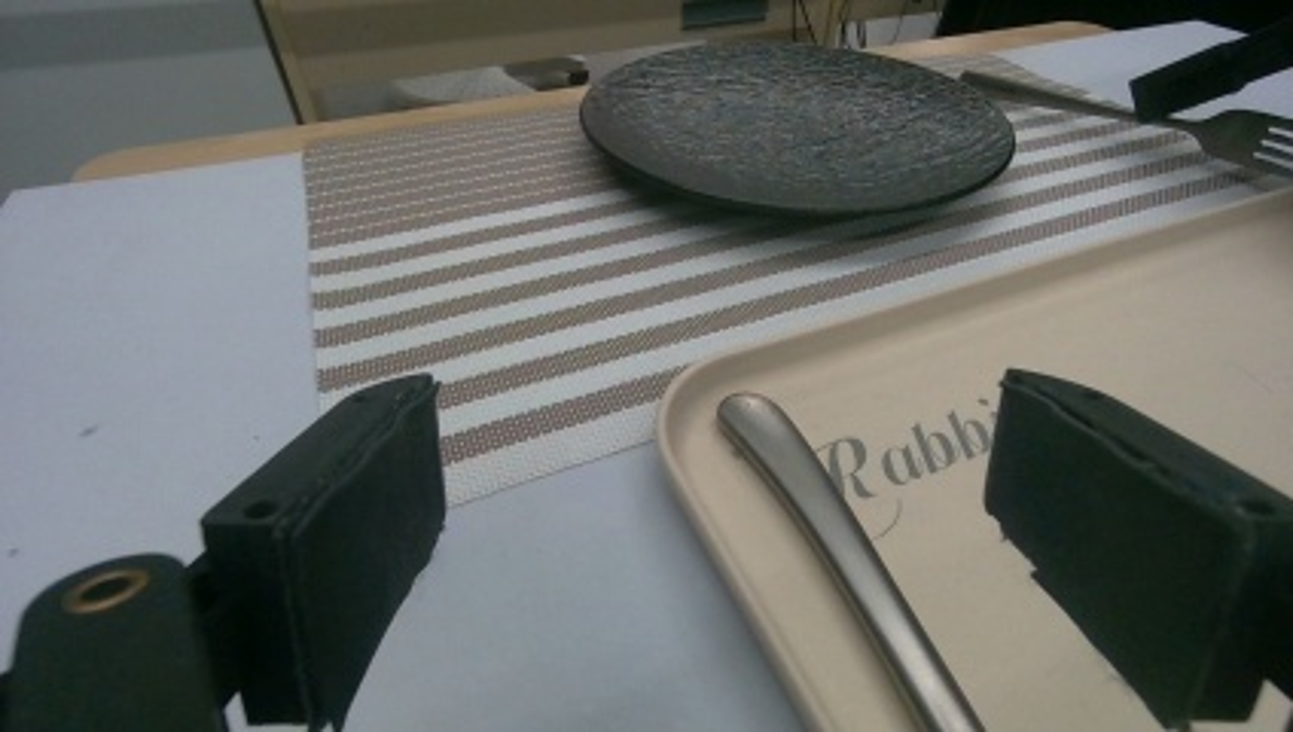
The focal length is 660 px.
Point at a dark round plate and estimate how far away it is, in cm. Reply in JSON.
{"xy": [782, 129], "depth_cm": 34.0}
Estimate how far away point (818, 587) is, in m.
0.156
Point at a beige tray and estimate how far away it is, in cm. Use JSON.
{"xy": [1151, 318], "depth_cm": 23.6}
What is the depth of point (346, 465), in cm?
7.2
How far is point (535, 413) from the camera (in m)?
0.202
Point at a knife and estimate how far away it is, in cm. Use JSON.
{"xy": [760, 431], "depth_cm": 18.8}
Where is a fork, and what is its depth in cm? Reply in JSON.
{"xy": [1242, 135], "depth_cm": 30.8}
